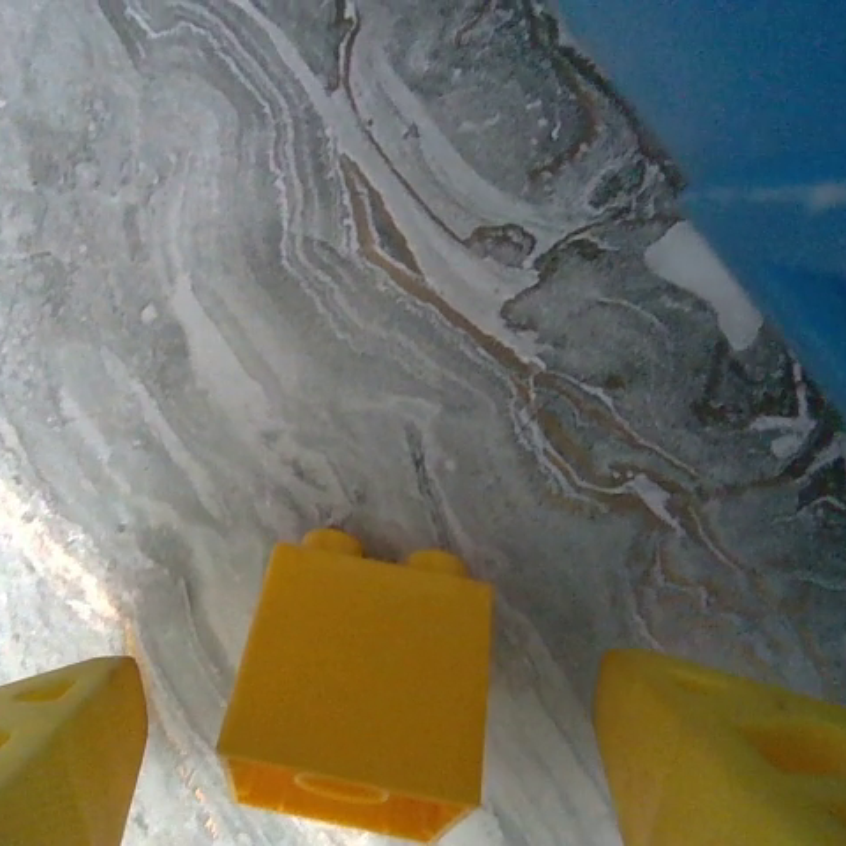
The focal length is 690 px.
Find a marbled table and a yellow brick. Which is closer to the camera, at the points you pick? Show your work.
Marbled table: pixel (60, 263), depth ≈ 10.9 cm
Yellow brick: pixel (362, 695), depth ≈ 8.5 cm
Depths: 8.5 < 10.9
Closer: yellow brick
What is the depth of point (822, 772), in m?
0.070
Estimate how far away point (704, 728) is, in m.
0.068
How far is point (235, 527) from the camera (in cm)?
11.0
